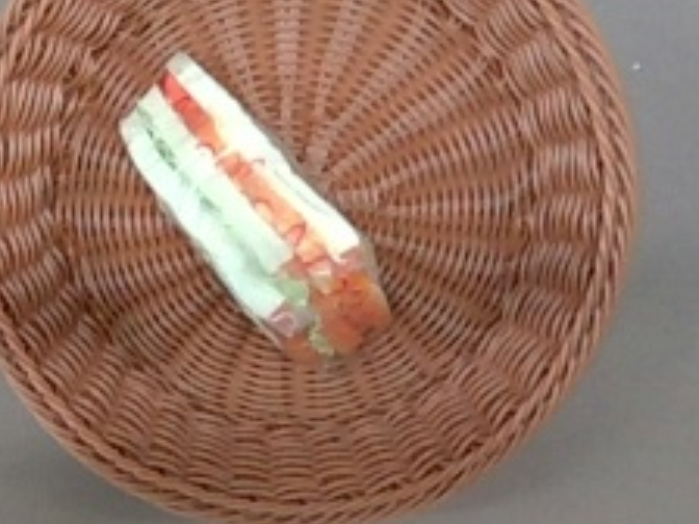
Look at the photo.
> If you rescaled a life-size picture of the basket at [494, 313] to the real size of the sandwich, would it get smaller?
yes
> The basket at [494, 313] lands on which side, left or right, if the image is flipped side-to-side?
left
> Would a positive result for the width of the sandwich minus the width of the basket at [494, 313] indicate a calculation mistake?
yes
